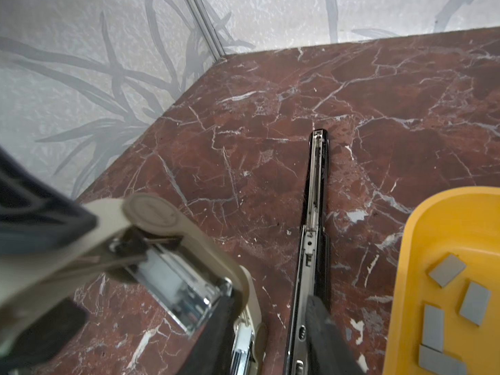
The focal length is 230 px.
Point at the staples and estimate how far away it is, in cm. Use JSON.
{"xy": [476, 301], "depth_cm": 17.3}
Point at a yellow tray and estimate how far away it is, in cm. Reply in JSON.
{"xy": [409, 252], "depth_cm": 15.6}
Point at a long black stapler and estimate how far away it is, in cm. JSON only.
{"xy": [315, 181], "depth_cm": 26.9}
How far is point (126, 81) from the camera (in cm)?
59.1
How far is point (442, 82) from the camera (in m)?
0.328
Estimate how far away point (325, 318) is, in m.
0.078
